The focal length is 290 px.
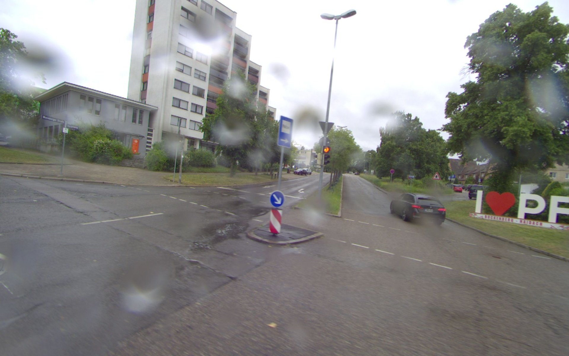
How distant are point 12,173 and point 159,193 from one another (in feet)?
26.4

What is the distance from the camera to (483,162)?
24300 millimetres

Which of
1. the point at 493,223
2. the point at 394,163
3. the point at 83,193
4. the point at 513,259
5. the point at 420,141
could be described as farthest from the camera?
the point at 420,141

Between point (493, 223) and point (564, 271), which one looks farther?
point (493, 223)

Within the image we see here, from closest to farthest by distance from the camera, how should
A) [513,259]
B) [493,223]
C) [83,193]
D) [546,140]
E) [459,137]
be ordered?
[513,259], [83,193], [493,223], [546,140], [459,137]

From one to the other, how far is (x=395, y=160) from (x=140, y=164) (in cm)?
4482

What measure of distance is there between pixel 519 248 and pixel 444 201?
882 inches

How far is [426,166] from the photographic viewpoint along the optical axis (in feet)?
177

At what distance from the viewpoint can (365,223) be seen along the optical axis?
1343 cm

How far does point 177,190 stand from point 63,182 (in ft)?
17.9

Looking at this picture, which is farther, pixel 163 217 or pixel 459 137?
pixel 459 137

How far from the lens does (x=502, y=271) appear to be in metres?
7.46

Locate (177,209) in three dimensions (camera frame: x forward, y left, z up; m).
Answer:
(10.69, 3.95, -0.83)

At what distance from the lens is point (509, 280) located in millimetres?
6688

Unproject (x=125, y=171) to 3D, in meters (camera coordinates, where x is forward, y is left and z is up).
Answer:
(25.14, 13.80, 1.24)

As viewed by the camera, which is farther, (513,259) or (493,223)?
(493,223)

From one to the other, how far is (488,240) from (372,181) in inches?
2216

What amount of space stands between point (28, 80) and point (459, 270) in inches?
2329

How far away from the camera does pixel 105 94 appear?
123 ft

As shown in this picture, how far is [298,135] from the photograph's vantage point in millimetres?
7689

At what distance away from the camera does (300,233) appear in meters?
7.60

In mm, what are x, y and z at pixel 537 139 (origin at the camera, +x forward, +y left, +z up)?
(22131, -19029, 3384)

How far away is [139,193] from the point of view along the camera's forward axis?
45.1ft
